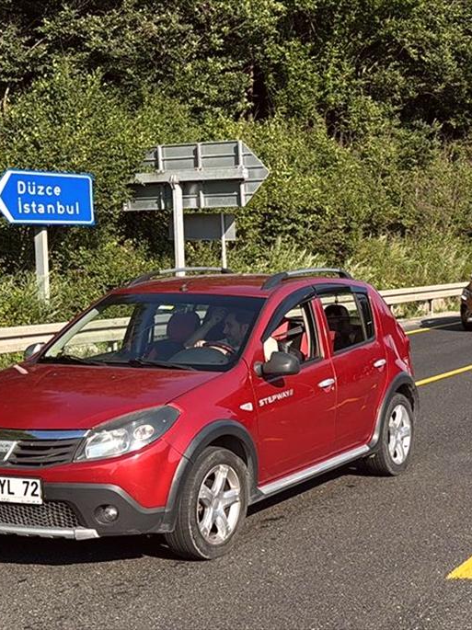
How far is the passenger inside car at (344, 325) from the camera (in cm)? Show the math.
Endpoints: (337, 304), (346, 349)
True size ≈ 32.7 cm
Size in pixels = √((346 − 337)² + (349 − 304)²) = 46 px
Focal length ≈ 1000 px
Depth = focal length × true size ÷ size in pixels = 1000 × 32.7 ÷ 46 = 710.9 cm
